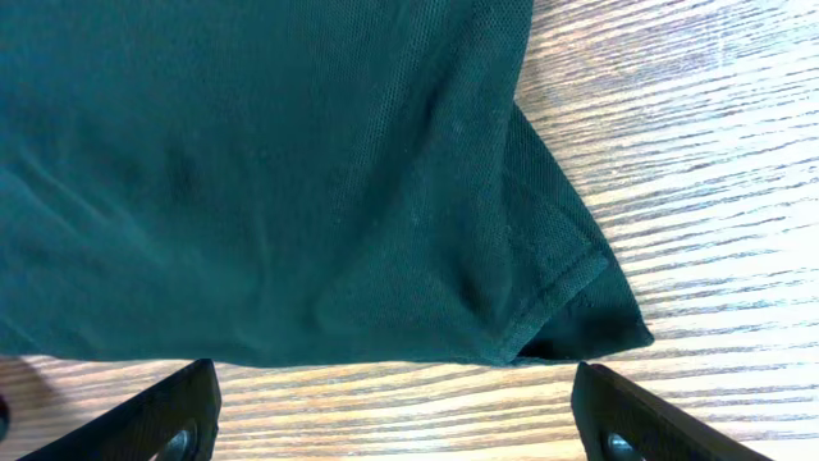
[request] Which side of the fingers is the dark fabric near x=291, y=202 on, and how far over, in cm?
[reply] 4.3 to the left
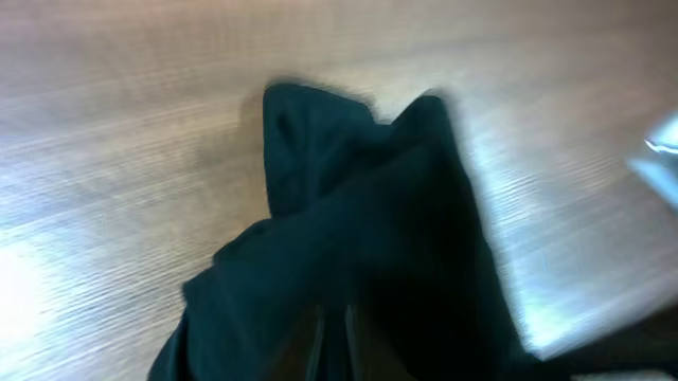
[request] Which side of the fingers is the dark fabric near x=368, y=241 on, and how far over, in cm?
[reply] 1.8 to the right
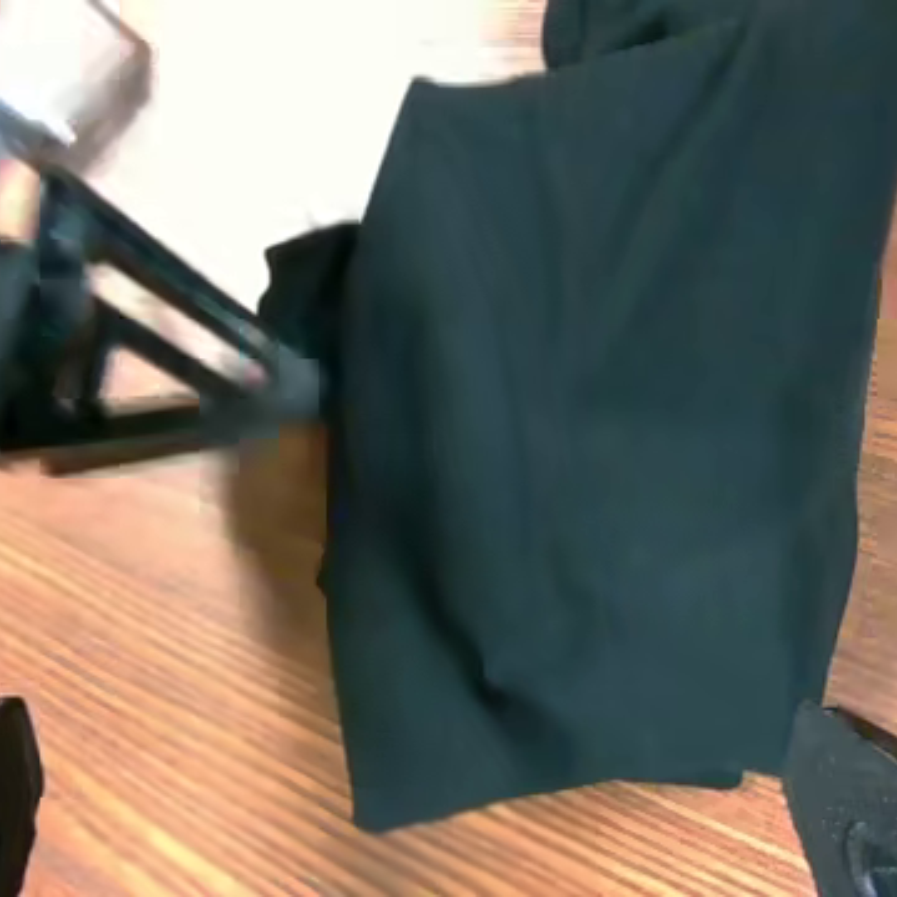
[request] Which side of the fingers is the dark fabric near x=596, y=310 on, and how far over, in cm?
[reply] 5.1 to the right
